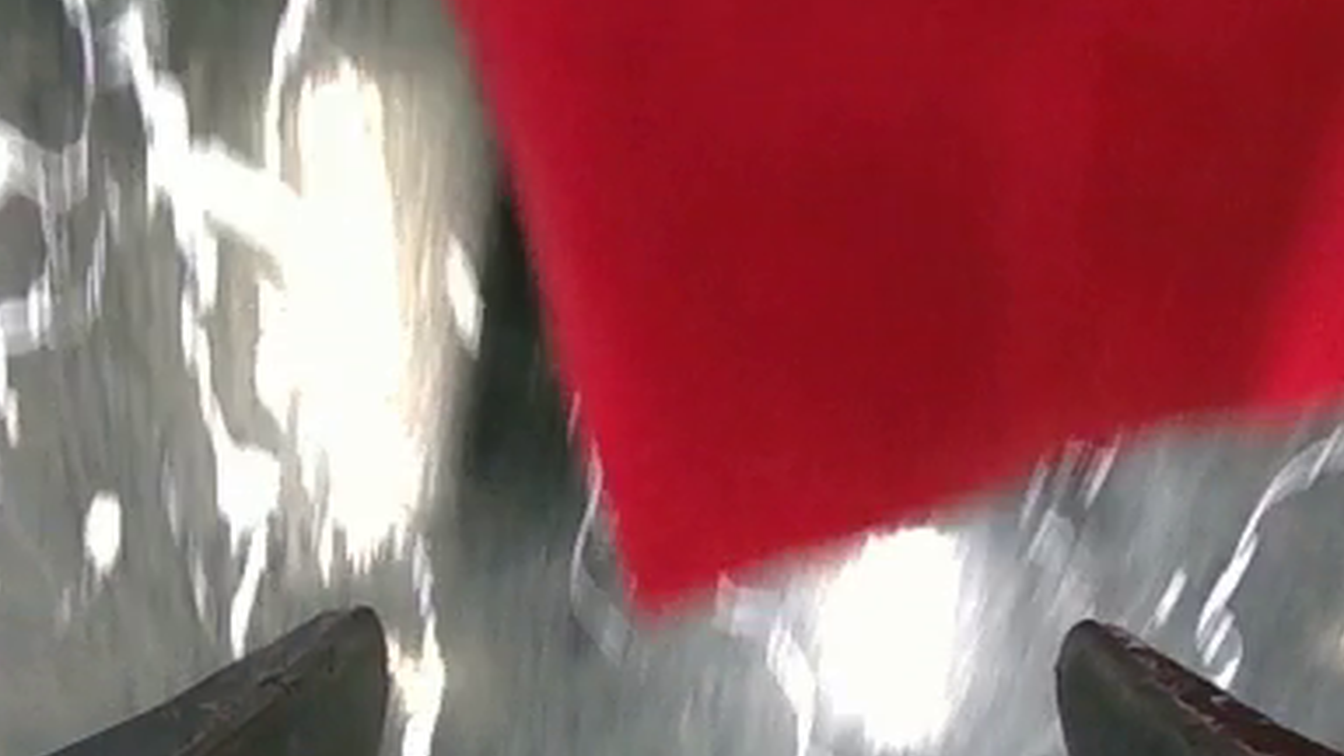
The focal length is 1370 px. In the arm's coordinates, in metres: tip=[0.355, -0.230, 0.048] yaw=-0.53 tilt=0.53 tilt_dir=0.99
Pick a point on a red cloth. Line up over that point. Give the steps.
Red cloth: at (1027, 47)
Where the gripper would land: (718, 574)
Error right in the picture ~ 0.034 m
Error up in the picture ~ 0.065 m
Picture right, in the arm's axes = (cos(yaw), sin(yaw)) = (cos(-0.53), sin(-0.53)) = (0.863, -0.506)
Picture up, in the arm's axes = (-sin(yaw), cos(yaw)) = (0.506, 0.863)
Move = error right * picture right + error up * picture up = 0.034 * (0.863, -0.506) + 0.065 * (0.506, 0.863) = (0.062, 0.039) m
Goal = tip + move = (0.355, -0.230) + (0.062, 0.039) = (0.417, -0.191) m
Length of the move = sqrt(0.062**2 + 0.039**2) = 0.073 m
Already lined up (within 0.02 m)? 0.073 >= 0.02, so no
